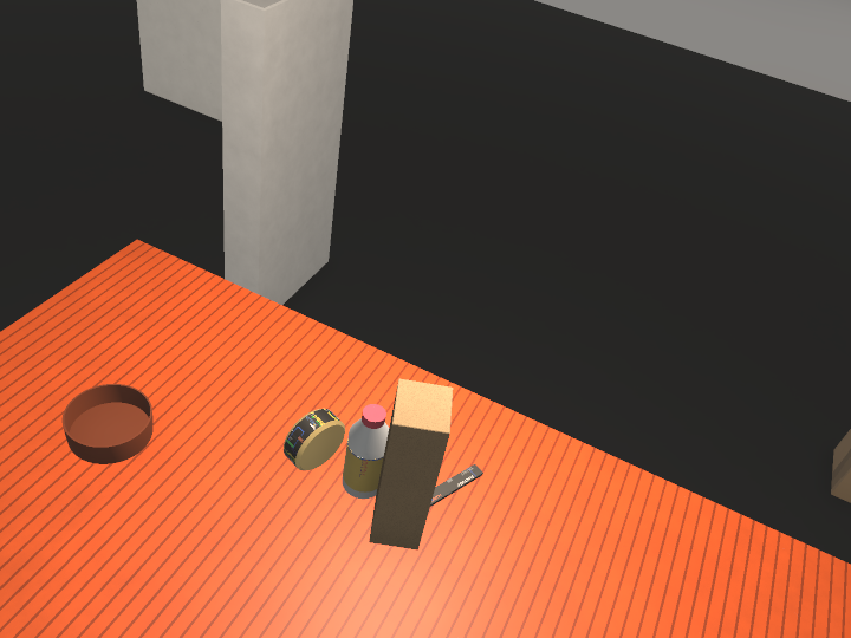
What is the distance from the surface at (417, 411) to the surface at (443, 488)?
25 cm
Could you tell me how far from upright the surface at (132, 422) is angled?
90 deg
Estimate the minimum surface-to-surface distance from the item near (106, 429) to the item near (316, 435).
18 cm
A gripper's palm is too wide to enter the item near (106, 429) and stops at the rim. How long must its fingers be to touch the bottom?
3 cm
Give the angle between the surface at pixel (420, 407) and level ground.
0 deg
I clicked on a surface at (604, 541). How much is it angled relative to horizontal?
0 deg
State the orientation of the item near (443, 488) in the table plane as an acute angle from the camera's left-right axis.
39 deg
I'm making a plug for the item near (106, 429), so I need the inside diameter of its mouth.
11 cm
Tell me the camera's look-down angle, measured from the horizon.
41 deg
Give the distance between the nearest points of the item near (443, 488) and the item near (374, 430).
5 cm
